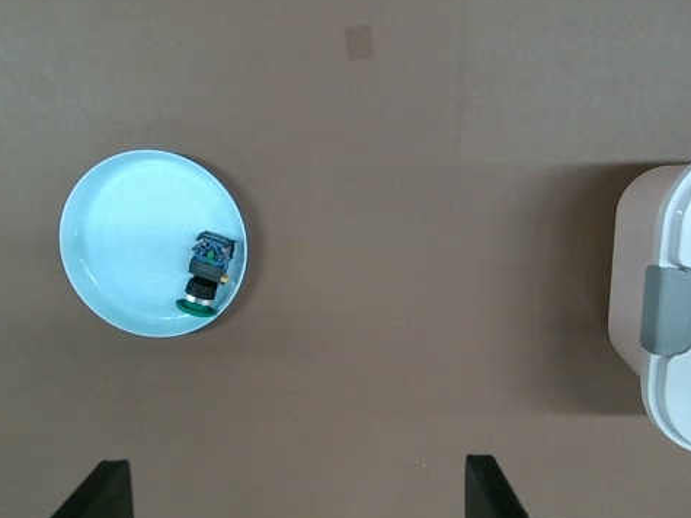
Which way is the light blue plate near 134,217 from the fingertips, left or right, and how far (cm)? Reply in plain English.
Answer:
For the light blue plate near 134,217: 19.2 cm to the left.
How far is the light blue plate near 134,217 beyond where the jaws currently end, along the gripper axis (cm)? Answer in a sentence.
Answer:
That'd be 40.1 cm.
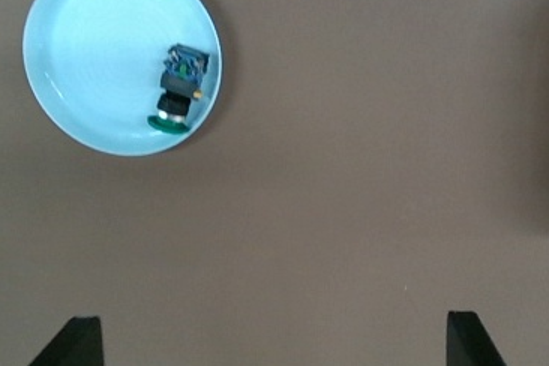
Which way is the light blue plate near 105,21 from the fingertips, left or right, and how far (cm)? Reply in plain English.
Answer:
For the light blue plate near 105,21: 18.6 cm to the left.
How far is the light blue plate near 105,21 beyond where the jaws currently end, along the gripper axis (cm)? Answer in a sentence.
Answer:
That'd be 38.7 cm.
